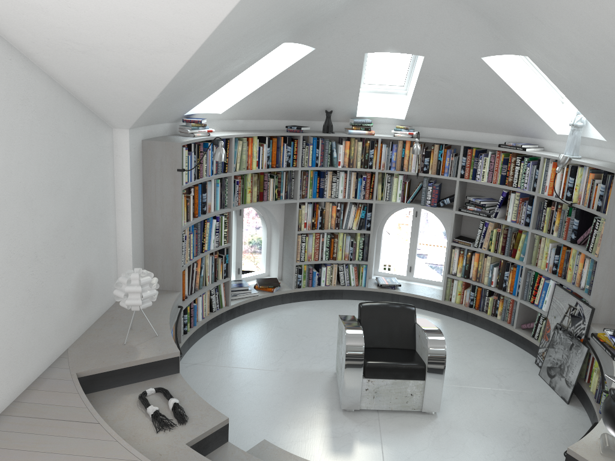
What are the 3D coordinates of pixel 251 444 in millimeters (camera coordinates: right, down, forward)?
(-415, 1700, 3933)

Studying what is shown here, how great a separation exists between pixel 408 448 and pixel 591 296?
213cm

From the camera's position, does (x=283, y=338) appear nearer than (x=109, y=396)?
No

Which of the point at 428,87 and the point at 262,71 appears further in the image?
the point at 428,87

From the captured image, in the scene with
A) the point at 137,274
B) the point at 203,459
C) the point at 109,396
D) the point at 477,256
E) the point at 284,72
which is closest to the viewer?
the point at 203,459

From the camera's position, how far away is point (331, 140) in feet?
20.7

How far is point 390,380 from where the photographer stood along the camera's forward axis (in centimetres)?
432

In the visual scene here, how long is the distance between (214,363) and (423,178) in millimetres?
3286

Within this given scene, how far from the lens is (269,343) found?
5.46m

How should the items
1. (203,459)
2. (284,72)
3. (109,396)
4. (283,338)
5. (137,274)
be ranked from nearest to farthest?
(203,459), (109,396), (137,274), (284,72), (283,338)

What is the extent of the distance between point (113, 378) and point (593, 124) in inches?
174

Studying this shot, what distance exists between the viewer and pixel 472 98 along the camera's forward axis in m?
5.51

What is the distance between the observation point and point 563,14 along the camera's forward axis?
10.0 feet

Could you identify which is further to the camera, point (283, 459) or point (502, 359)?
point (502, 359)

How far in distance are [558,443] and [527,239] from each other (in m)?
2.06

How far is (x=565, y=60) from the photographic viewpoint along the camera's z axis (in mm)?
3777

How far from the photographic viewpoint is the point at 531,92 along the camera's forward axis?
5109 millimetres

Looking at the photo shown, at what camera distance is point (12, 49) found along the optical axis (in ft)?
9.56

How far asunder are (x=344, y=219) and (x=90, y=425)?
4.04m

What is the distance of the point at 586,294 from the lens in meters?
4.80

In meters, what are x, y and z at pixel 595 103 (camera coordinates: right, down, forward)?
(2.28, -0.88, 4.21)

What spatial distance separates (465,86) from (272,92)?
77.0 inches

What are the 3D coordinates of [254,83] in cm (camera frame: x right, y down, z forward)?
(-52, -130, 525)
